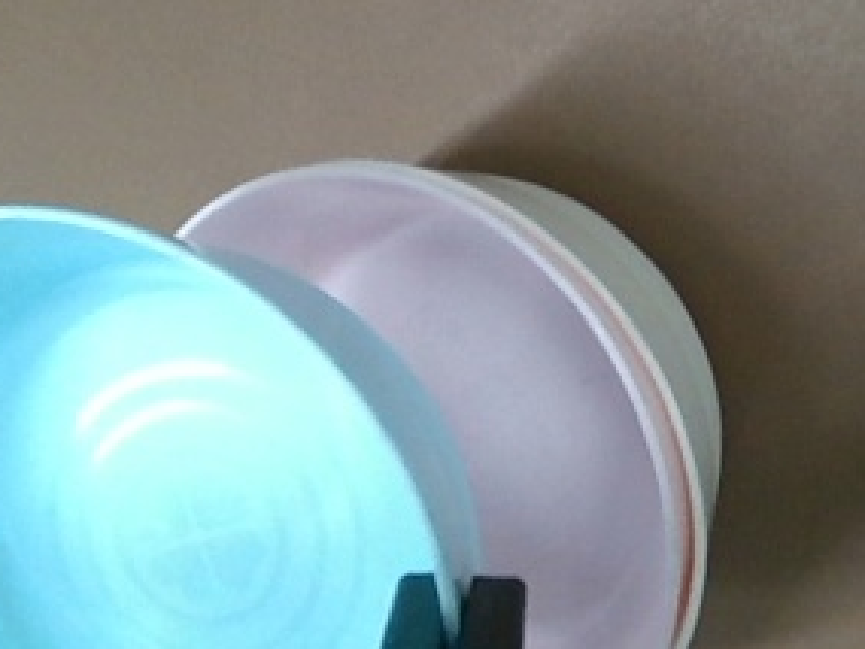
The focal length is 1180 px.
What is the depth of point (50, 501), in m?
0.20
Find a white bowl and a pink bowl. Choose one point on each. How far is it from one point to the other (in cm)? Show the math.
White bowl: pixel (654, 326), depth ≈ 20.5 cm
Pink bowl: pixel (553, 401), depth ≈ 23.8 cm
Difference across the image ≈ 2.5 cm
Depth difference = 23.8 − 20.5 = 3.3 cm
Distance = √(difference across the image² + depth difference²) = √(2.5² + 3.3²) = 4.1 cm
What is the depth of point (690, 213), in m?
0.23
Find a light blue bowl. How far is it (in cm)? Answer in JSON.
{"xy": [22, 523], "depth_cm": 19.8}
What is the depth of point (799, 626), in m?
0.24
